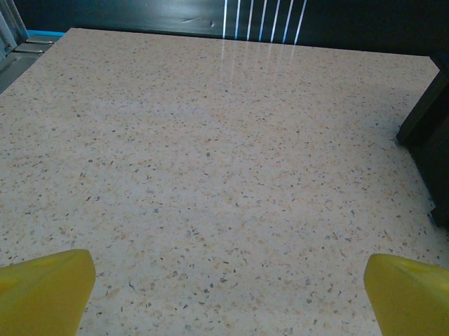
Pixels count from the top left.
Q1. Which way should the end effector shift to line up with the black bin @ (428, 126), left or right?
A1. Right

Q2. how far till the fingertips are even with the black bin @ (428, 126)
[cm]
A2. 16.2 centimetres

